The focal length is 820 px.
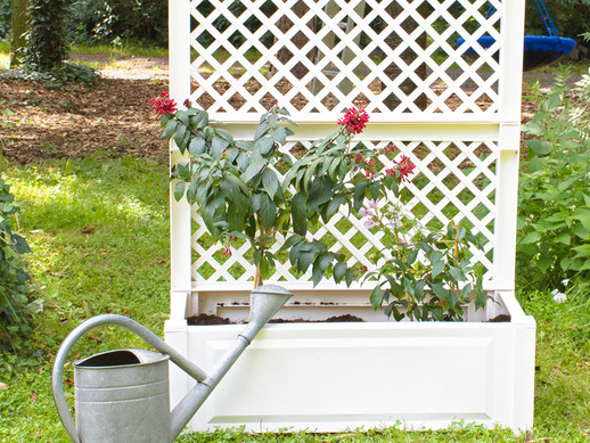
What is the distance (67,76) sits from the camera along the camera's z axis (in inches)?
377

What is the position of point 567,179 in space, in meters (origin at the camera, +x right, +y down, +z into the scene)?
(1.36, -0.21, 4.04)

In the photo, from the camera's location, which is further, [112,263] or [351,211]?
[112,263]

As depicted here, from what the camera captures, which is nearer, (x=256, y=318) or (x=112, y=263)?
(x=256, y=318)

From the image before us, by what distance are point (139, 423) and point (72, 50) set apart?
38.6ft

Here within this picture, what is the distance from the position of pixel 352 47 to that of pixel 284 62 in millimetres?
5286

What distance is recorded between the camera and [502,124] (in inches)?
121

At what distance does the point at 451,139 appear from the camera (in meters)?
3.16

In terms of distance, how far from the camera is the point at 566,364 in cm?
349

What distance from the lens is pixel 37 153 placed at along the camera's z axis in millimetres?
6996

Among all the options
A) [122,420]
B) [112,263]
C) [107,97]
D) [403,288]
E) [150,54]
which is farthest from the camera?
[150,54]

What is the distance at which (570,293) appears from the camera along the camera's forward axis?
157 inches

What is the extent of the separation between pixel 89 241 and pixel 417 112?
2579 millimetres

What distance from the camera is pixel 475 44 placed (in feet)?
10.6

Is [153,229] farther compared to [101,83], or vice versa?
[101,83]

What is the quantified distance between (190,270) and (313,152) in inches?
26.2

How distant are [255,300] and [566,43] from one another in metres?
4.09

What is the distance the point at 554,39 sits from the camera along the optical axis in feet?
19.2

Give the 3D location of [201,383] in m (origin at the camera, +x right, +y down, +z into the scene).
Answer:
(-0.31, 0.54, 2.79)

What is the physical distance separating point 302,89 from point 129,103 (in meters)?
6.21

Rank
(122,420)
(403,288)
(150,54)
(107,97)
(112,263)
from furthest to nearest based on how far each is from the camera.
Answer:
(150,54) > (107,97) > (112,263) > (403,288) > (122,420)

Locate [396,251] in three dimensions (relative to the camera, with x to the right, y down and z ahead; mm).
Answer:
(391, 114, 3147)

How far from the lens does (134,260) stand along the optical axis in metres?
4.76
